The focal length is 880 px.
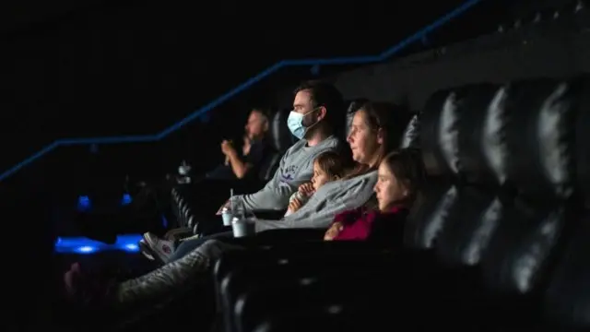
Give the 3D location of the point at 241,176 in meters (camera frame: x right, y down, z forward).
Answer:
(-0.33, 0.07, 5.44)

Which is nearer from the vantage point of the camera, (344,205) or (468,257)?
(468,257)

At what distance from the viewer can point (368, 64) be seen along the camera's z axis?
24.5 feet

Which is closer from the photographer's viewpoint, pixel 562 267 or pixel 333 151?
pixel 562 267

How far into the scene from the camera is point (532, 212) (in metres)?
2.12

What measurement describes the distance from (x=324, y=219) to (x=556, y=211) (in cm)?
130

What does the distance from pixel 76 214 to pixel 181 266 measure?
336 centimetres

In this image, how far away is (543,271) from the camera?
6.55 feet

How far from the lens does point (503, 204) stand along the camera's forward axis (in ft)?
7.45

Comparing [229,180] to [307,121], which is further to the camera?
[229,180]

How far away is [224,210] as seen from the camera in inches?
147

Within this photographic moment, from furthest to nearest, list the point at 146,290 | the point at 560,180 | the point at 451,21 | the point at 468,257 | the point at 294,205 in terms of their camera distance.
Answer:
the point at 451,21
the point at 294,205
the point at 146,290
the point at 468,257
the point at 560,180

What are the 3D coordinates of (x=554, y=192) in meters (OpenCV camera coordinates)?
(0.59, 0.06, 1.99)

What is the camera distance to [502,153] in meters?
2.16

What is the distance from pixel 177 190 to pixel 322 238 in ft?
6.13

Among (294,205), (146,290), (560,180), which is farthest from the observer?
(294,205)

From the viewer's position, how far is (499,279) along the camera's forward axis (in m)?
2.16

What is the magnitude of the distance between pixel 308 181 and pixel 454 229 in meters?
1.47

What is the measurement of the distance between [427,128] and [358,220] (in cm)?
45

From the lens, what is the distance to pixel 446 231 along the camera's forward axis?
99.7 inches

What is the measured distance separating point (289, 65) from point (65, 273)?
4713 millimetres

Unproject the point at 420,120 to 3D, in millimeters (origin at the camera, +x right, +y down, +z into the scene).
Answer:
(379, -137, 2650)

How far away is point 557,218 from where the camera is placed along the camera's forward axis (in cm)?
200
